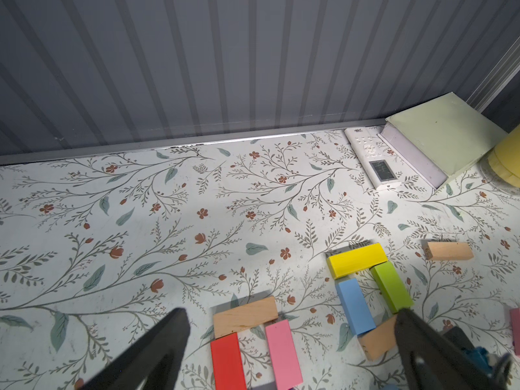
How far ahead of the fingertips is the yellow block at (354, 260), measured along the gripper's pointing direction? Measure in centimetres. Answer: I'd say 18.4 cm.
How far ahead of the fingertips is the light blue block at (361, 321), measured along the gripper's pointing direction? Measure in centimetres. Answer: I'd say 11.7 cm.
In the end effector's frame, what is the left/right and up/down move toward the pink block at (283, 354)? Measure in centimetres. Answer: The sideways and vertical offset from the gripper's axis to the pink block at (283, 354) is 0.8 cm to the left and 17.5 cm down.
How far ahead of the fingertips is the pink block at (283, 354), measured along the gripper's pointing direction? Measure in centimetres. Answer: I'd say 8.2 cm.
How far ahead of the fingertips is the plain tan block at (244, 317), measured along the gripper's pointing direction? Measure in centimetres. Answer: I'd say 10.9 cm.
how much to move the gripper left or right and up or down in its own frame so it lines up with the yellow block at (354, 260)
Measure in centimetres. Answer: To center the yellow block at (354, 260) on the tool axis, the gripper moves 9.4 cm to the right and 14.0 cm down.
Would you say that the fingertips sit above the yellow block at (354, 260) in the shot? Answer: No.
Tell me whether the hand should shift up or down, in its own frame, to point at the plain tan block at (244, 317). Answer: In the end effector's frame, pointing straight at the plain tan block at (244, 317) requires the gripper to move down.
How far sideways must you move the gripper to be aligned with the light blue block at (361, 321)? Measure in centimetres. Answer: 9.0 cm to the right, approximately.
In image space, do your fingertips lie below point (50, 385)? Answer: No.
